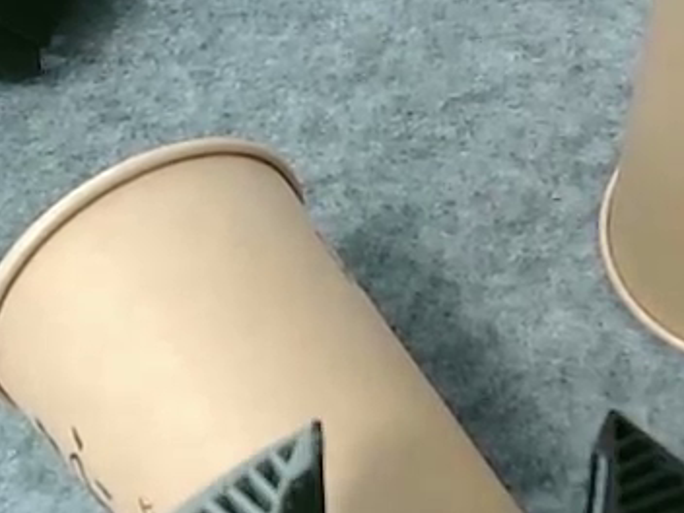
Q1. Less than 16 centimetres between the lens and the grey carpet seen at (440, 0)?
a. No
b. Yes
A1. a. No

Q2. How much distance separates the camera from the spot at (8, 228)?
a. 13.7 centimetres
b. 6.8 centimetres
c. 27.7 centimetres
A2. c. 27.7 centimetres

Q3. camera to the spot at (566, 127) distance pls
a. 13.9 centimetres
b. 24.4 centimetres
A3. b. 24.4 centimetres

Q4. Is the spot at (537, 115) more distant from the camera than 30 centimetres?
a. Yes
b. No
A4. b. No

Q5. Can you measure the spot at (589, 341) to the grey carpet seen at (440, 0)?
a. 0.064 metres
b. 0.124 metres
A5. b. 0.124 metres

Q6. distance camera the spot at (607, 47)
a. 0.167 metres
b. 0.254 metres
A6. b. 0.254 metres

